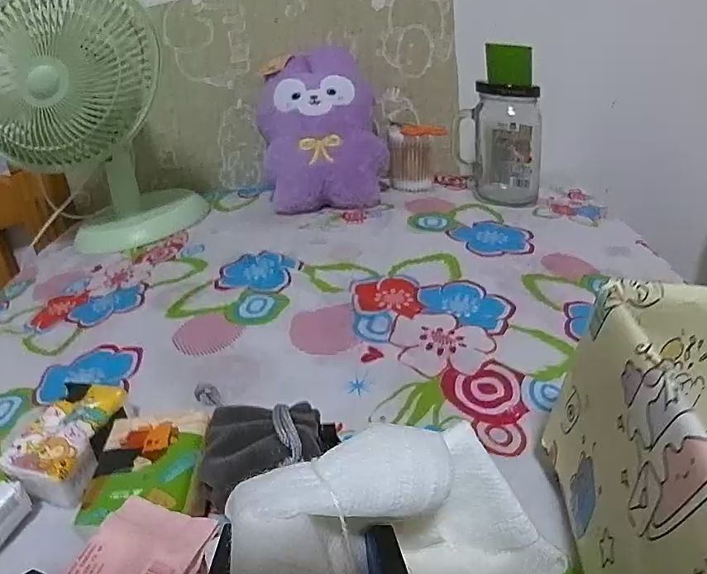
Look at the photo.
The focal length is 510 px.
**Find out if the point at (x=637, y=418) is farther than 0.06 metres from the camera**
yes

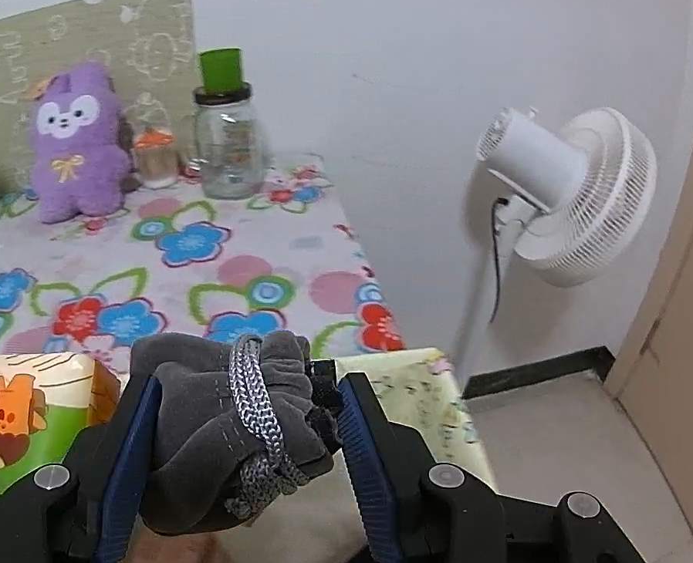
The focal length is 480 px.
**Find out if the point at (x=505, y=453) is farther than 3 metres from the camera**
no

